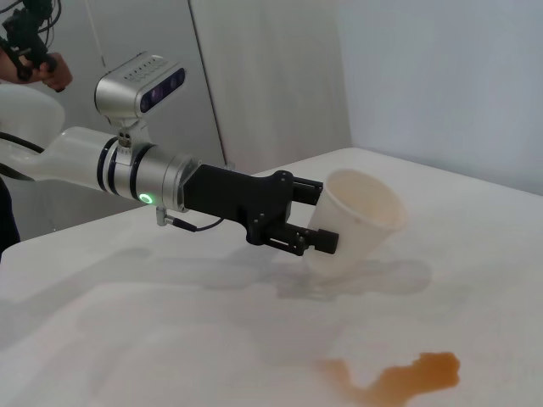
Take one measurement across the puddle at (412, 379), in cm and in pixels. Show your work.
Physical size ~ 8.2 cm
Edges: (332, 385), (459, 376)
Size in pixels = sqrt((459 - 332)**2 + (385 - 376)**2) = 127 px
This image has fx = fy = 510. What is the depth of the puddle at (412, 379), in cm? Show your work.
Depth = focal length * physical size / size in pixels = 510 * 8.2 / 127 = 32.9 cm
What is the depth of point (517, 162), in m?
0.603
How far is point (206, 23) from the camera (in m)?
1.568
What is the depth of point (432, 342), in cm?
37.4
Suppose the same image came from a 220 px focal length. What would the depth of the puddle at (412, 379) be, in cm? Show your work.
Depth = focal length * physical size / size in pixels = 220 * 8.2 / 127 = 14.2 cm
